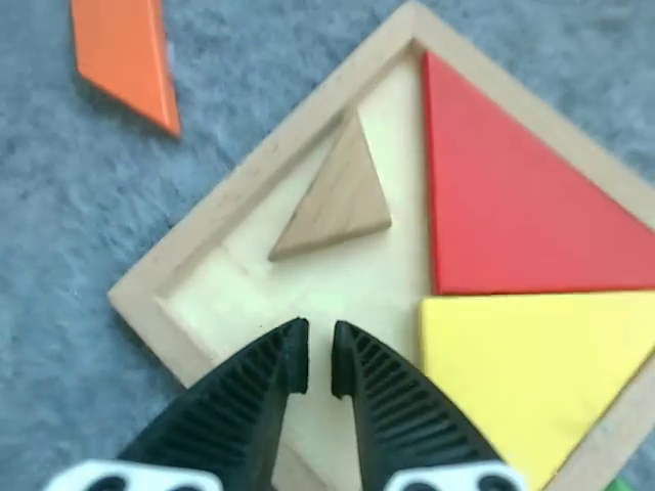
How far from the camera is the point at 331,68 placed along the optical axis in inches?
5.53

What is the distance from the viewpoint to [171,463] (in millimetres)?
76

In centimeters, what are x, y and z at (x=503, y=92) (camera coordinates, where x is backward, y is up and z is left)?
(-12.7, 4.2, -4.5)

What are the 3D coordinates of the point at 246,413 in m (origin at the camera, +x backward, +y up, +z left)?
(-0.089, -0.032, 0.018)

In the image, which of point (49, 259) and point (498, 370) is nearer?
point (498, 370)

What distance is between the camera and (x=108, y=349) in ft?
0.417

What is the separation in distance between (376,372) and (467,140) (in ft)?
0.218

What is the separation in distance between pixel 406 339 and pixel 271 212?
0.051 m

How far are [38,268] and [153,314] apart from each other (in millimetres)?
39

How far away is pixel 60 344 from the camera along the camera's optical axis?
128 millimetres

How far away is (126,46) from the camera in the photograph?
0.134m

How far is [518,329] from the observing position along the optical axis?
0.113 meters

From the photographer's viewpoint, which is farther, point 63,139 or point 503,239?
point 63,139

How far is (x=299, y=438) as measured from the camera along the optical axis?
4.59 inches

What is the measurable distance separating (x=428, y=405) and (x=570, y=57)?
0.112 metres

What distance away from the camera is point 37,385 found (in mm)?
126

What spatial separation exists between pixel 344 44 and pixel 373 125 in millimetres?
29

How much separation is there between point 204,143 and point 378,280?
0.066 m

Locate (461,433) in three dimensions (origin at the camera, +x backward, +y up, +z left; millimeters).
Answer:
(-84, -34, -22)

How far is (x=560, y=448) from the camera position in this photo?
0.108 metres

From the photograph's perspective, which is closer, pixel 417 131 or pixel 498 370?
pixel 498 370
